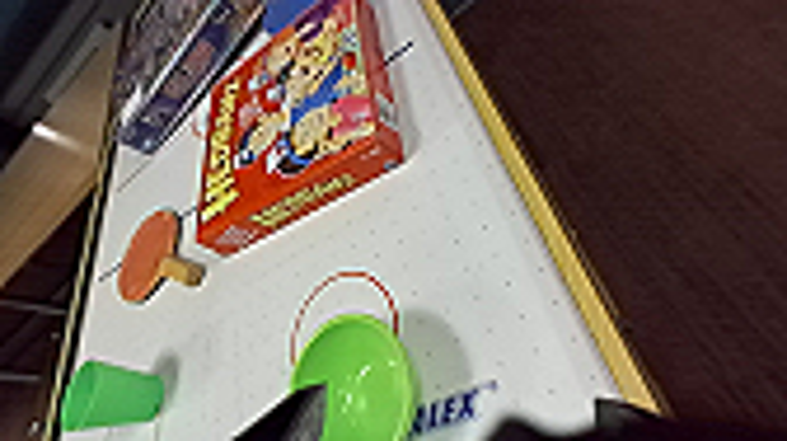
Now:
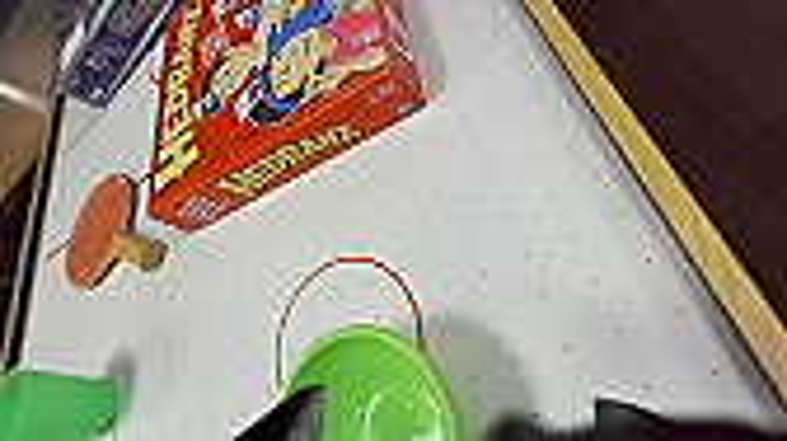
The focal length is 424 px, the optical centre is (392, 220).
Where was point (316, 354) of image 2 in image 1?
[319, 336]
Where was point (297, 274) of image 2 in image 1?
[308, 285]
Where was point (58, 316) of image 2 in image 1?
[111, 327]
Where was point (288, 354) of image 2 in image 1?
[300, 347]
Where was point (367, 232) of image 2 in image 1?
[361, 254]
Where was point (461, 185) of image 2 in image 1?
[427, 219]
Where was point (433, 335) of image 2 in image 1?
[404, 325]
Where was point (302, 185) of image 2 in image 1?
[314, 219]
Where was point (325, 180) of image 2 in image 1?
[332, 216]
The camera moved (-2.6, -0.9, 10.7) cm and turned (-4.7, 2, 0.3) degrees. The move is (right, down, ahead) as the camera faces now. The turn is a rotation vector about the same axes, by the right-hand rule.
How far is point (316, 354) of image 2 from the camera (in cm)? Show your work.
Match in image 1: (319, 336)
Lens distortion: small
Corrected for the turn = (319, 336) rotated by (4.7, -2, -0.3) degrees = (306, 300)
Shift in y = 300 - 354 = -54 px
Pixels from centre = 300 - 220 = 80 px
Depth = (focal length * move down - pixels from centre * move ahead) / shift = (424 * (-0.9) - 80 * 10.7) / (-54) = (-381.6 - 856) / (-54) = -1237.6 / (-54) = 22.9 cm
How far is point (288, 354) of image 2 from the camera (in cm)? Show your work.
Match in image 1: (300, 347)
Lens distortion: small
Corrected for the turn = (300, 347) rotated by (4.7, -2, -0.3) degrees = (287, 311)
Shift in y = 311 - 354 = -43 px
Pixels from centre = 311 - 220 = 91 px
Depth = (focal length * move down - pixels from centre * move ahead) / shift = (424 * (-0.9) - 91 * 10.7) / (-43) = (-381.6 - 973.7) / (-43) = -1355.3 / (-43) = 31.5 cm
